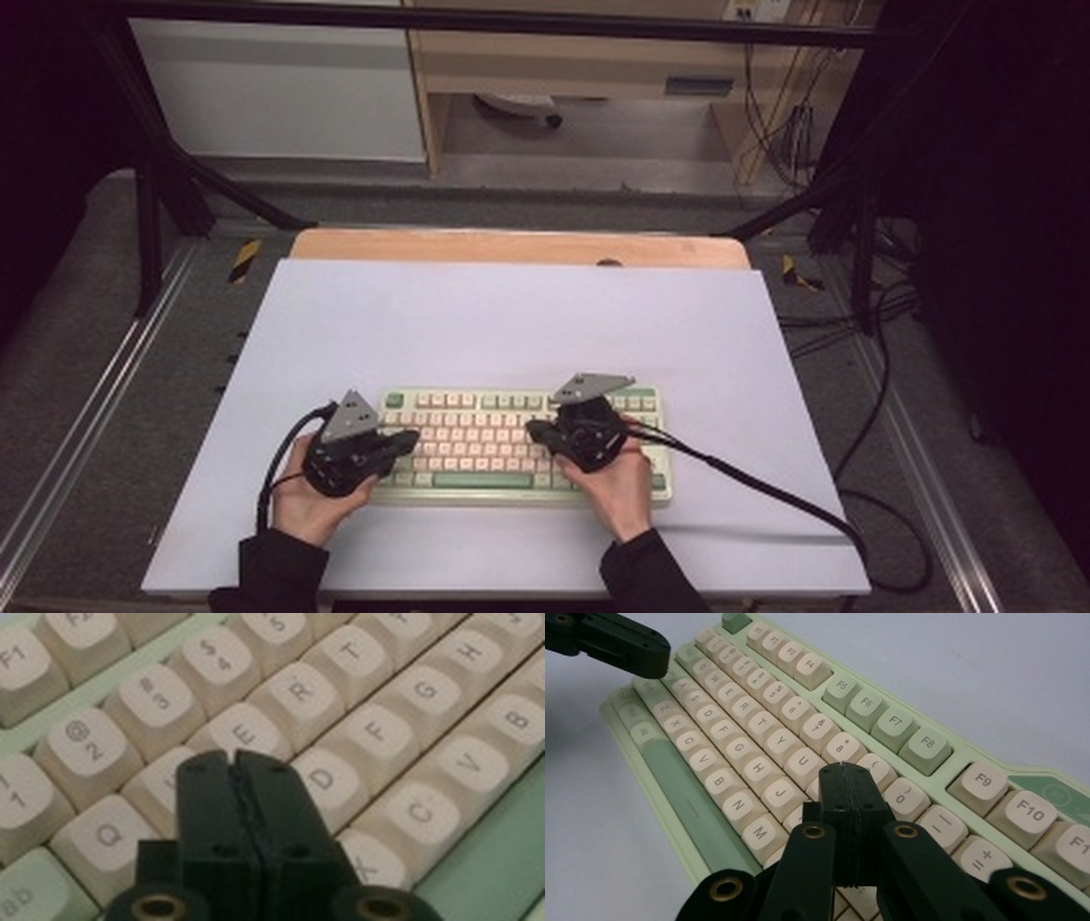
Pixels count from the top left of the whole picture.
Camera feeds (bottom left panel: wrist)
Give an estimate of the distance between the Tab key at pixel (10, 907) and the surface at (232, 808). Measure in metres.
The vector from the Tab key at pixel (10, 907) to the surface at (232, 808) has a length of 0.055 metres.
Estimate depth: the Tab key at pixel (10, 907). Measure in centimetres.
The Tab key at pixel (10, 907) is at a depth of 11.2 centimetres.
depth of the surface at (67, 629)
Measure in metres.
Relative to the camera, the surface at (67, 629) sits at a depth of 0.143 metres.
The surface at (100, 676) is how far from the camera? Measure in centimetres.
In camera coordinates, the surface at (100, 676) has a depth of 14.8 centimetres.
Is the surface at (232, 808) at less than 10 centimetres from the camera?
yes
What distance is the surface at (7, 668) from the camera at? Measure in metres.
The surface at (7, 668) sits 0.135 metres from the camera.
